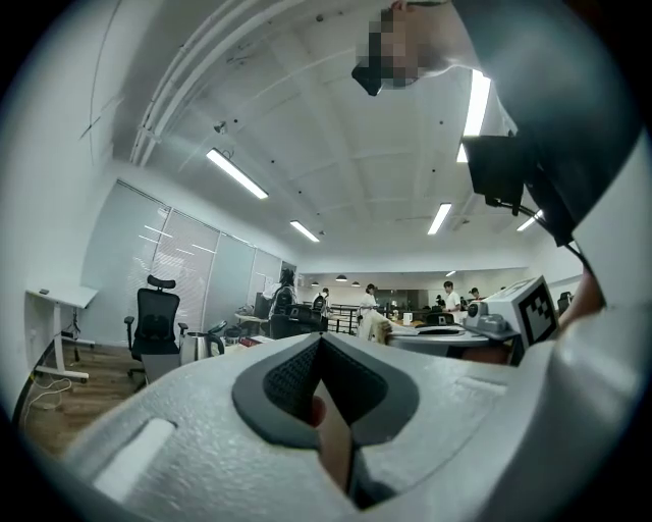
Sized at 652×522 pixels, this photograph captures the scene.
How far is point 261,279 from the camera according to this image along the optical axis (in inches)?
159.01

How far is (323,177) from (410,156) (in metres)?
1.877

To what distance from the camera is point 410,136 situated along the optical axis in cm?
200.4

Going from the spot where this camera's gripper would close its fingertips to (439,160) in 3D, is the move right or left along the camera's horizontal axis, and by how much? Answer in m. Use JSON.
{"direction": "right", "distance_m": 2.205}

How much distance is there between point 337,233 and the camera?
5639 millimetres

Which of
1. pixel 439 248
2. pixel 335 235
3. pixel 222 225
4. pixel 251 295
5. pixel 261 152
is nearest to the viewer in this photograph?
pixel 261 152

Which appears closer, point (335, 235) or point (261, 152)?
point (261, 152)

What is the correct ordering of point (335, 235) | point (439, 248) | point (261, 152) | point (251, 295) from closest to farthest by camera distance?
point (261, 152), point (251, 295), point (439, 248), point (335, 235)

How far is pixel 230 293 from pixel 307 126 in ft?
11.993

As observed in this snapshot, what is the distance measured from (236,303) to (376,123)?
452.3cm

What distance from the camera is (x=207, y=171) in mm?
2558

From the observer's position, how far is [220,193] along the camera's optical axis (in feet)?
9.604

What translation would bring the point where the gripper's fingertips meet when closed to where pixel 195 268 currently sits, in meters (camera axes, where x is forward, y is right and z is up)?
(2.334, -2.455, -0.129)

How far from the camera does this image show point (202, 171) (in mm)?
2456

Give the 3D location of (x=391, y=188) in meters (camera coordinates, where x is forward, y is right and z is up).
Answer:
(3.310, 1.624, 1.694)

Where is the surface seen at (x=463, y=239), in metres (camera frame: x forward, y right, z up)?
(3.873, 4.402, 0.633)

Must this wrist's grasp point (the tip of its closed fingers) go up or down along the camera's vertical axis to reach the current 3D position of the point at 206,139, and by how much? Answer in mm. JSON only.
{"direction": "up", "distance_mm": 1704}

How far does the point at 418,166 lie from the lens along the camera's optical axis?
8.420 feet

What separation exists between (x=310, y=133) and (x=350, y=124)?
2.321 ft

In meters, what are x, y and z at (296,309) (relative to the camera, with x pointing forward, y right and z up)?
(1.447, -0.258, -0.490)

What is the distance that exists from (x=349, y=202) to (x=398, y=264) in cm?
248.1

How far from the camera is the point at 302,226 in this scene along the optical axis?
3655mm

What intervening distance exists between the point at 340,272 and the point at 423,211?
10.624 feet

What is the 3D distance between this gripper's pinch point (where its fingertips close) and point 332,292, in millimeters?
6041

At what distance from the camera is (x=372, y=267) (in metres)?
4.955

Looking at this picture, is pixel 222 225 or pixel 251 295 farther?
pixel 251 295

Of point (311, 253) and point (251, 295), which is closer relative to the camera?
point (251, 295)
